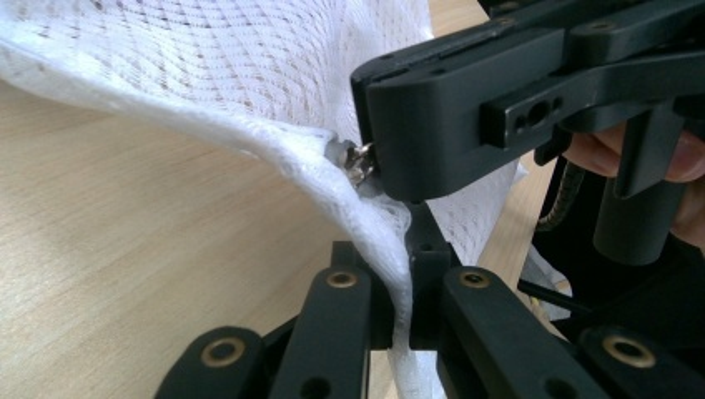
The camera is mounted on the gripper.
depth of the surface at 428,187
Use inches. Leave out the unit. 3.3
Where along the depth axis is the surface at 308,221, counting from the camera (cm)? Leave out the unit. 16.5
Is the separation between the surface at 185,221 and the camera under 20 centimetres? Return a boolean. true
